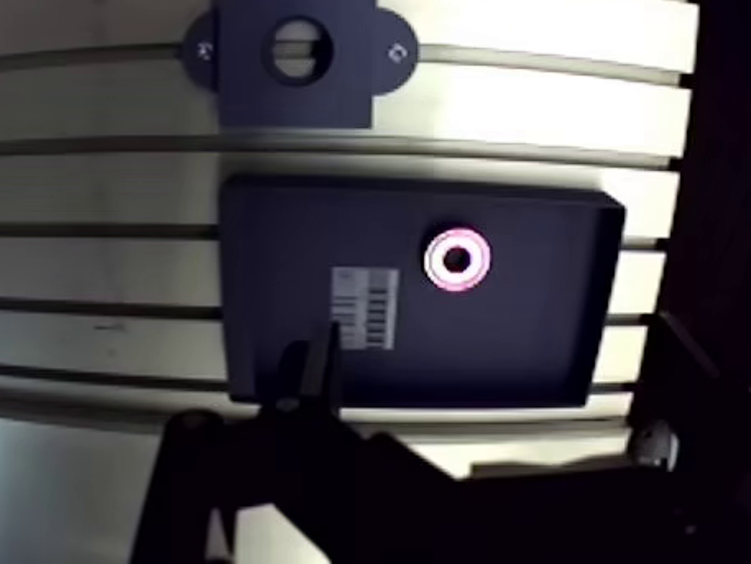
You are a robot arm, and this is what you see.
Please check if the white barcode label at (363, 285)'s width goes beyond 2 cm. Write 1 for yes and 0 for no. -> 1
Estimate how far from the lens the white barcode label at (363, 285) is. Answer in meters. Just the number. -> 0.348
